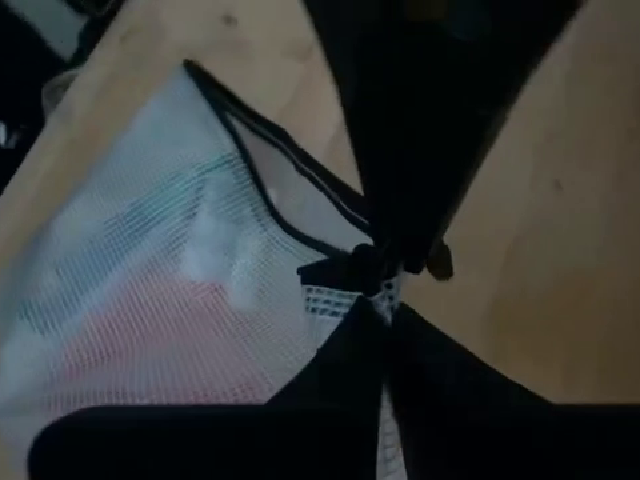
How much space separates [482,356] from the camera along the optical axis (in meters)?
0.227

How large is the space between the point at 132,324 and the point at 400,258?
9.14 inches

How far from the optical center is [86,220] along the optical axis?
319 millimetres

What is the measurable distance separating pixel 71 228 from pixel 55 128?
0.353 feet

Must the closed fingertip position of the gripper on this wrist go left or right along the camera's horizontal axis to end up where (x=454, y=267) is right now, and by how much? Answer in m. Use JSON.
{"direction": "right", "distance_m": 0.062}

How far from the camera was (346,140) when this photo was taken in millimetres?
293

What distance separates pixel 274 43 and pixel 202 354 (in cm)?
23.7

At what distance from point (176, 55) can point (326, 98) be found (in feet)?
0.468

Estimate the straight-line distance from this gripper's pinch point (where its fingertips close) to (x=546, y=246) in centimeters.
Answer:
17.0

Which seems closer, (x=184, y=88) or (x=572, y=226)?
(x=572, y=226)

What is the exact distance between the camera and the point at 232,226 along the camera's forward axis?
0.949 feet

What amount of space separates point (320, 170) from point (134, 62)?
206 millimetres

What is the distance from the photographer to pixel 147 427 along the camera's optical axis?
0.117 feet

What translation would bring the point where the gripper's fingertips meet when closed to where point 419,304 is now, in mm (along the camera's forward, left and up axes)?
(137, -41, -18)

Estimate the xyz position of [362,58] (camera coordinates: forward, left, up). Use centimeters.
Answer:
(7.6, -0.8, 3.2)

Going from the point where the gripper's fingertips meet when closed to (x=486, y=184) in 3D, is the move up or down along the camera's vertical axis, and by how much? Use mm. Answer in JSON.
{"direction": "up", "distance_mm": 52}

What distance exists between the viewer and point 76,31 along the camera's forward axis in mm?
398

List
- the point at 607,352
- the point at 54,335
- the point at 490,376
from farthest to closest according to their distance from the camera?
the point at 54,335 → the point at 607,352 → the point at 490,376

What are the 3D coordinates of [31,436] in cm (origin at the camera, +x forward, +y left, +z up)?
(27.8, 18.1, -12.4)

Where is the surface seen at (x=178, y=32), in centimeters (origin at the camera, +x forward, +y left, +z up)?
(37.1, 11.9, 17.5)

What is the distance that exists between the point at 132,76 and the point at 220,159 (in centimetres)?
13.1

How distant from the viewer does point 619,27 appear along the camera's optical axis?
10.49 inches

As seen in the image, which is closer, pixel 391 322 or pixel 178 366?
pixel 391 322

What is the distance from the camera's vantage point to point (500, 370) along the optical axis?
22.3cm

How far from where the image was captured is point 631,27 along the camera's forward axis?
26.4 cm

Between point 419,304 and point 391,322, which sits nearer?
point 391,322

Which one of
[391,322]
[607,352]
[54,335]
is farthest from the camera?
[54,335]
